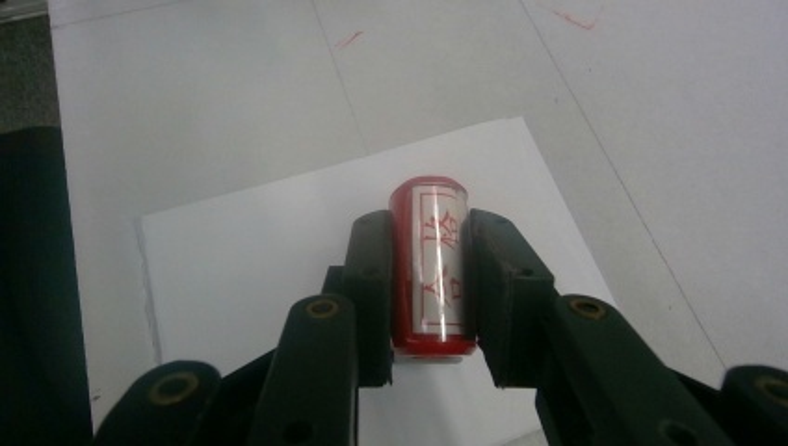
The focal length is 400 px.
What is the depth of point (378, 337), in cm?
7.8
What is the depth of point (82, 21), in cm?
16.7
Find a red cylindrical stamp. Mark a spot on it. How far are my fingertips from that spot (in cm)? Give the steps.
Where the fingertips would meet: at (424, 253), depth: about 11.2 cm
Red cylindrical stamp: at (430, 324), depth: about 8.9 cm
Ahead = object depth - fingertip depth = 8.9 - 11.2 = -2.3 cm
Right of the fingertips: about -0.1 cm
Down from the fingertips: about 1.4 cm
Distance = sqrt(ahead^2 + right^2 + down^2) = sqrt((-2.3)^2 + (-0.1)^2 + 1.4^2) = 2.7 cm
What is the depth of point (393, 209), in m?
0.11
